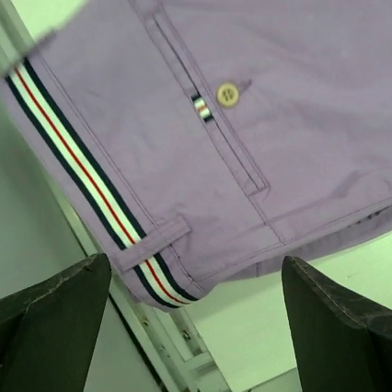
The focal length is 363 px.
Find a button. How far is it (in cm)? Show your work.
Location: (228, 92)
Opposite edges: (219, 86), (236, 103)
Size in the image = √((236 − 219)² + (103 − 86)²) = 24 px
Actual size ≈ 1.4 cm
Depth = focal length × actual size / size in the image = 363 × 1.4 / 24 = 21.2 cm
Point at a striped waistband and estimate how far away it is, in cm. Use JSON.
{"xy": [77, 166], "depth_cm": 21.8}
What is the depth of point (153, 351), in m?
0.31
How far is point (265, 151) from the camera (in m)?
0.23
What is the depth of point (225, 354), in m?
0.28
